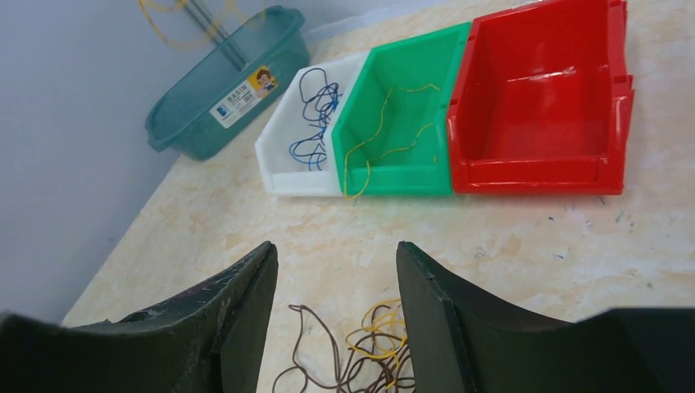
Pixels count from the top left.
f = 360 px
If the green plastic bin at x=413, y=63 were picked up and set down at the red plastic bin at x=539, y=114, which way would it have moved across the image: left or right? right
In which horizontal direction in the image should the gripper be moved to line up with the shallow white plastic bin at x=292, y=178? left
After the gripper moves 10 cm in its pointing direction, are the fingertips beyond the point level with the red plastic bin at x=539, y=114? no
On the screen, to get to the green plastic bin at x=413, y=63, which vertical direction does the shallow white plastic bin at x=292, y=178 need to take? up
